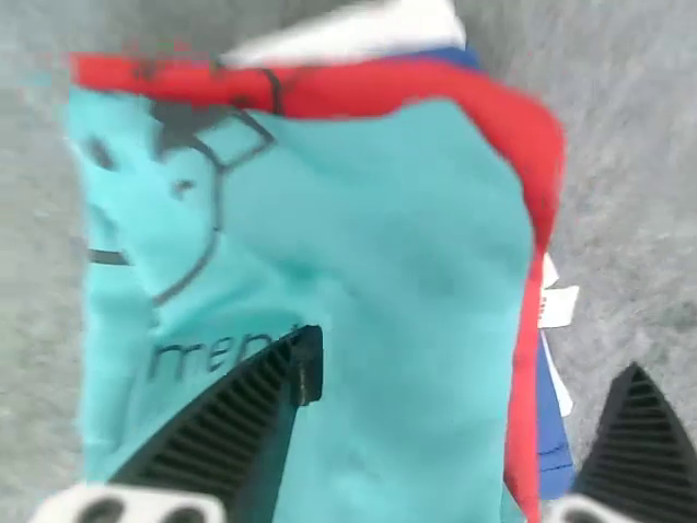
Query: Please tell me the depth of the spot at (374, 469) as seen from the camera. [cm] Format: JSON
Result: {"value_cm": 14.7}
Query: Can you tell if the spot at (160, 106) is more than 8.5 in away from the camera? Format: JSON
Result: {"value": false}
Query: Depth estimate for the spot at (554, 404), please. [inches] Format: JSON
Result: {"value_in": 6.9}
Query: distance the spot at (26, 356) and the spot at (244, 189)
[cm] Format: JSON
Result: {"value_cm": 15.7}
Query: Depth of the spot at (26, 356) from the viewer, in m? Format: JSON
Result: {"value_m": 0.229}
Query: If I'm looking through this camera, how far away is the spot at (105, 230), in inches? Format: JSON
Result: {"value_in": 6.4}
